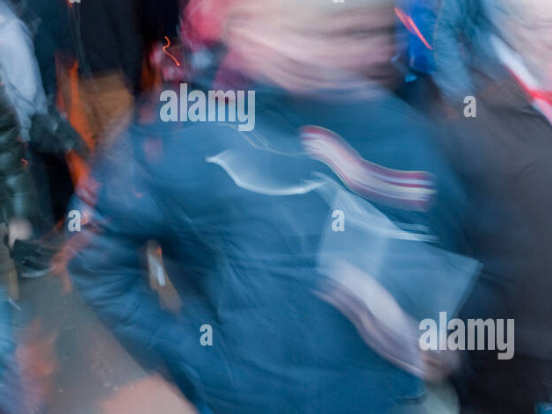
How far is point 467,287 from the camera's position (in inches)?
107

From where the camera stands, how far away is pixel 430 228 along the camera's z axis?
2.72m

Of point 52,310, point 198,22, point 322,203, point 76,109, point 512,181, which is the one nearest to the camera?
point 322,203

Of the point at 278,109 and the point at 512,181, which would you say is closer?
the point at 278,109

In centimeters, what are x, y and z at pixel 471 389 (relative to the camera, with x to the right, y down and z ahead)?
(60, 56, 347)

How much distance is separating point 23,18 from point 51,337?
6.03 feet

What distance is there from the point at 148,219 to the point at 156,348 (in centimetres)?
37

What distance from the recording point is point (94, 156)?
2.76 m

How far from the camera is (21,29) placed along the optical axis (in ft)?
17.5

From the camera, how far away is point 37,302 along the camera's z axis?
566 centimetres

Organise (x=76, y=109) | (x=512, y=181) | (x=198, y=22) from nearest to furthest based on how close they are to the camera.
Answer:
(x=512, y=181), (x=198, y=22), (x=76, y=109)

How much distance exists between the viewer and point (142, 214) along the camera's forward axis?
103 inches

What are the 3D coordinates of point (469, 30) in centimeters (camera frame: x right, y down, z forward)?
(79, -73, 452)

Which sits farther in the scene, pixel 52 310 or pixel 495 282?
pixel 52 310

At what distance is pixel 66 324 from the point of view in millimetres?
5433

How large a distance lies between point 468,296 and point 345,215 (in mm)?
874

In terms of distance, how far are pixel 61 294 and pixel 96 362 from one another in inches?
32.7

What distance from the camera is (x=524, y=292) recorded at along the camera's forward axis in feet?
10.6

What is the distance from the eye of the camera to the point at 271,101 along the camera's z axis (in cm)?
265

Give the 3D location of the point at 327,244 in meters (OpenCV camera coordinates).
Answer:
(0.12, 0.09, 2.56)

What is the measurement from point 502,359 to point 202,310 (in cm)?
107

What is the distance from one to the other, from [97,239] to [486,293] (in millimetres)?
1258

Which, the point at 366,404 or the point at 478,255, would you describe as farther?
the point at 478,255
